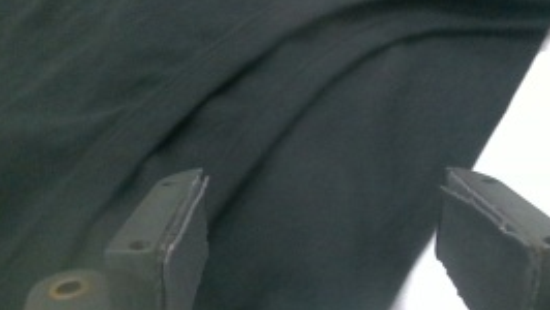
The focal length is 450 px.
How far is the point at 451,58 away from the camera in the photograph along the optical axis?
171 mm

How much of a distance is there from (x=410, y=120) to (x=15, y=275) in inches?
4.98

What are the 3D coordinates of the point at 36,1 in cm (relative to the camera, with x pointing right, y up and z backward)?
(-11.0, 7.1, -21.0)

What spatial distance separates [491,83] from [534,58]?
2.6 cm

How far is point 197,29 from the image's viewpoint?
186 millimetres

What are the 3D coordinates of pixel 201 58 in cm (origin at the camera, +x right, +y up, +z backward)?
(-2.8, 3.7, -17.4)

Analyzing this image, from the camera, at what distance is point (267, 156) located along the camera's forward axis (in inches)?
5.62

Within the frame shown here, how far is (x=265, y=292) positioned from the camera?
107 millimetres

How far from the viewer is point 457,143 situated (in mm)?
147

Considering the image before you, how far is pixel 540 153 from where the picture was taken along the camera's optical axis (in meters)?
0.149

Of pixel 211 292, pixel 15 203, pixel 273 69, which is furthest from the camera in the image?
pixel 273 69

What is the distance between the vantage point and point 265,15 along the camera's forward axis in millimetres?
186

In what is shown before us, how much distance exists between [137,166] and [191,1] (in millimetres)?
89

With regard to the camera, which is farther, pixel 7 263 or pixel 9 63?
pixel 9 63

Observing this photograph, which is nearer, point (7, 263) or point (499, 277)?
point (499, 277)

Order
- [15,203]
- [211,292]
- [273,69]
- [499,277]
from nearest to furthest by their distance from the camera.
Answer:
[499,277] < [211,292] < [15,203] < [273,69]

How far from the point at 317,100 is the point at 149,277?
10.8 cm

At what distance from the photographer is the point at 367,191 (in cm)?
13.0

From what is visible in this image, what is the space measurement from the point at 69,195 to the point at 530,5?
0.604 ft

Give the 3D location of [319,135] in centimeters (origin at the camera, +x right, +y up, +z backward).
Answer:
(1.5, 0.6, -14.8)

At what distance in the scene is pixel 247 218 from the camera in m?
0.125

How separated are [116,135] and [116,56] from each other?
0.046 meters

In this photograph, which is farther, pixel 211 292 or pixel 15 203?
pixel 15 203
